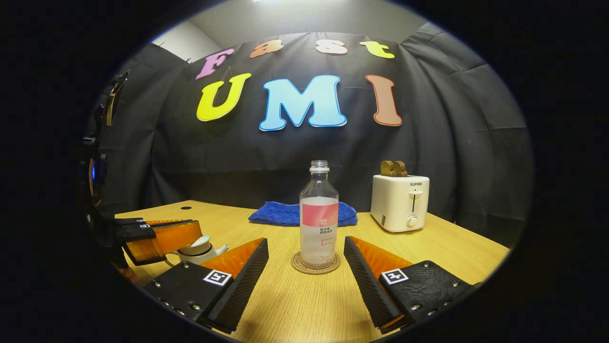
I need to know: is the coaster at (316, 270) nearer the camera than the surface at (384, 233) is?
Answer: yes
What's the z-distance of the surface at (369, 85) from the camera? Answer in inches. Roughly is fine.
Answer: 20 in
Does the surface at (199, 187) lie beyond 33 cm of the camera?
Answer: yes
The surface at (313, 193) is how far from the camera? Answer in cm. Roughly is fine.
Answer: 20 cm
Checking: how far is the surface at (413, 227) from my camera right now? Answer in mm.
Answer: 288 mm
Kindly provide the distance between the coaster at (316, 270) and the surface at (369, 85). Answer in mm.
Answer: 745 mm
